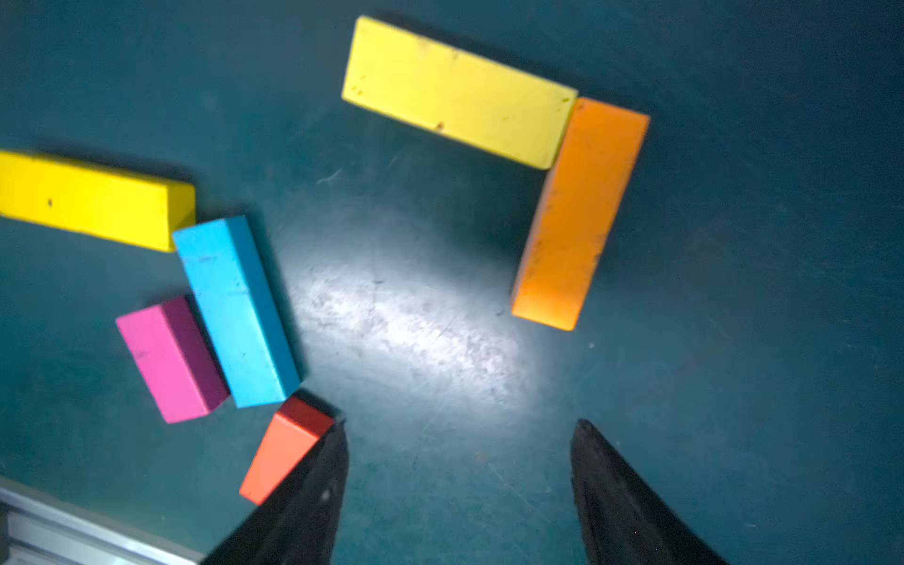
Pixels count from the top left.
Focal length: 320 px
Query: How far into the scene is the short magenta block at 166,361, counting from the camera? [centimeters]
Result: 16.5
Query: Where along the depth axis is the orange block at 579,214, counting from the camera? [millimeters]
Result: 132
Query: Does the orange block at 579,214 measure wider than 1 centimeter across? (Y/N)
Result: Y
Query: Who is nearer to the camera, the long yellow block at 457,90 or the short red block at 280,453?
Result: long yellow block
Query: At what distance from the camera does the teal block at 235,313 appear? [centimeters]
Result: 15.5
